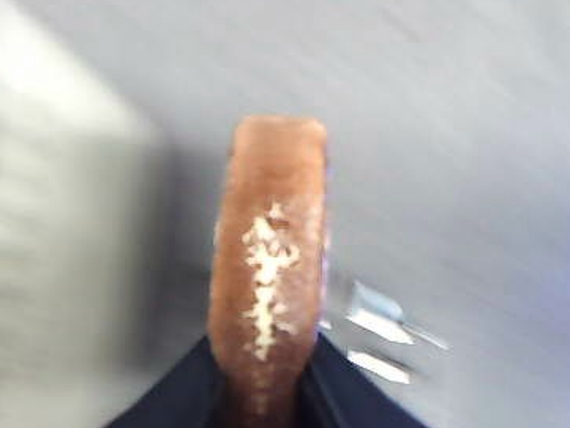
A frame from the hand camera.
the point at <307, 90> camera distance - 14.6 inches
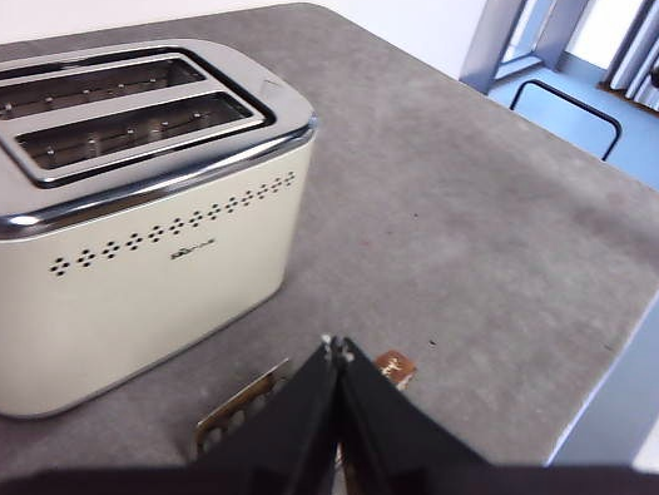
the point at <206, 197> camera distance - 13.2 inches
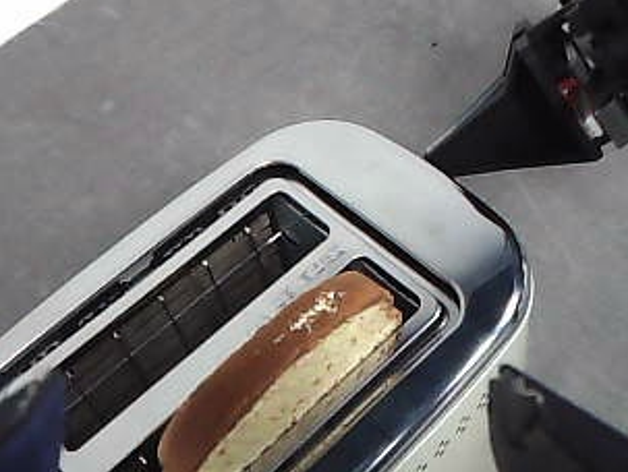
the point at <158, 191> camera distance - 26.0 inches
